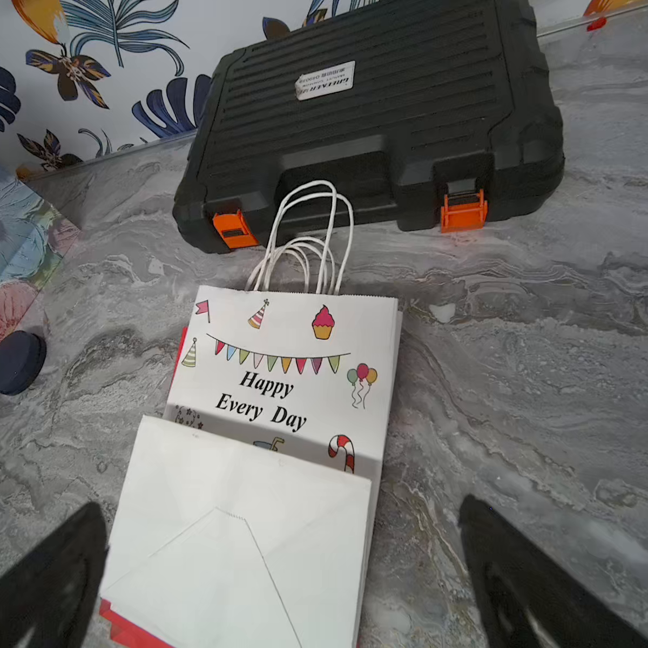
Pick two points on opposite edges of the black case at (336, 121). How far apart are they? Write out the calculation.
Actual span ≈ 36.4 cm
Edges: (195, 138), (551, 97)
Span in pixels = √((551 - 195)² + (138 - 97)²) = 358 px
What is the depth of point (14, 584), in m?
0.07
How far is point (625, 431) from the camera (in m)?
0.25
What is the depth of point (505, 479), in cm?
26.2
